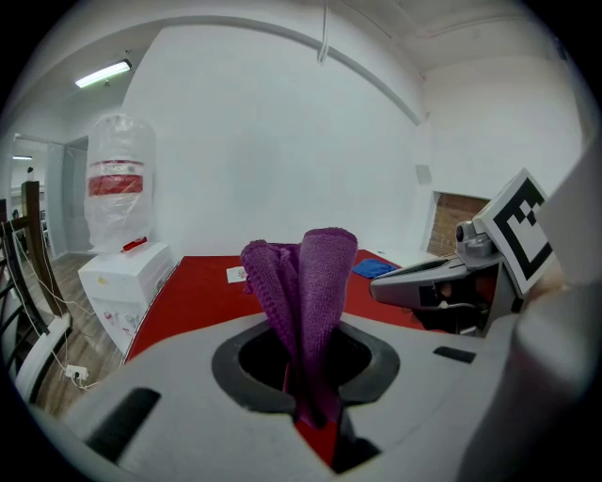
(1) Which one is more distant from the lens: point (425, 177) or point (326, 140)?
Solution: Point (425, 177).
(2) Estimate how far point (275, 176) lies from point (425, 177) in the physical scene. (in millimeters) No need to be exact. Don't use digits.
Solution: One thousand six hundred sixty-two millimetres.
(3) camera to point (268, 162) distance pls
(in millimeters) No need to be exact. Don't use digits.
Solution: Six hundred twenty-eight millimetres.
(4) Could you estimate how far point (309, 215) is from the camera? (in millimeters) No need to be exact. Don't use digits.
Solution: Eight hundred nine millimetres.
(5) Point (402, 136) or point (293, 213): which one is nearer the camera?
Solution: Point (293, 213).
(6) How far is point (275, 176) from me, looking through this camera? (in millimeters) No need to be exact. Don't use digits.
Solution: Six hundred sixty-three millimetres.
